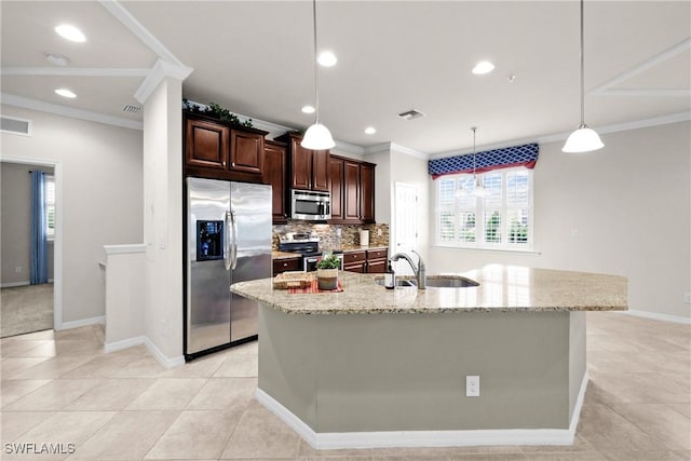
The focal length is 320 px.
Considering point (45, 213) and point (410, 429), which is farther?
point (45, 213)

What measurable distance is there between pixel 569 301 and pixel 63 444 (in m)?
3.03

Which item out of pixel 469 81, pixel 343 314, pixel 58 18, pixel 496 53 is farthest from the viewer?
pixel 469 81

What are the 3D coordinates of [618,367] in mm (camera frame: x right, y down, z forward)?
(2470, 1242, 2939)

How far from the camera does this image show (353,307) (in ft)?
5.40

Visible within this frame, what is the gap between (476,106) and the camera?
3.94 metres

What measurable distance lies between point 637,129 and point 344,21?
463 cm

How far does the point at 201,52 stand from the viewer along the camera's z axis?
2686 mm

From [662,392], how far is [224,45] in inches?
172

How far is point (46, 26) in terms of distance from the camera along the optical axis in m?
2.33

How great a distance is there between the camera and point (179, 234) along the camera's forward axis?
9.78ft

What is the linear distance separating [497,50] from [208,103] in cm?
304

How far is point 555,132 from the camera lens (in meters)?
5.04

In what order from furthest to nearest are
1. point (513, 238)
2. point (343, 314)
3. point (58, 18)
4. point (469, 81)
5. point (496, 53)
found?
point (513, 238) > point (469, 81) > point (496, 53) > point (58, 18) > point (343, 314)

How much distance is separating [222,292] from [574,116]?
487cm

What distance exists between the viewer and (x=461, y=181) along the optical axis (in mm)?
6328

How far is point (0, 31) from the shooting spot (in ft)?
7.83

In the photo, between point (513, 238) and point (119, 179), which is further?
point (513, 238)

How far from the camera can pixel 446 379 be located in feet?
6.21

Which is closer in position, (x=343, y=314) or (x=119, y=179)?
(x=343, y=314)

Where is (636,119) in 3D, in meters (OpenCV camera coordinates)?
(3.95, -1.51, 4.41)

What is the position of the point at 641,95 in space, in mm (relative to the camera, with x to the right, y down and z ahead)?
(3300, -1503, 3613)

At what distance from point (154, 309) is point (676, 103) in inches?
248
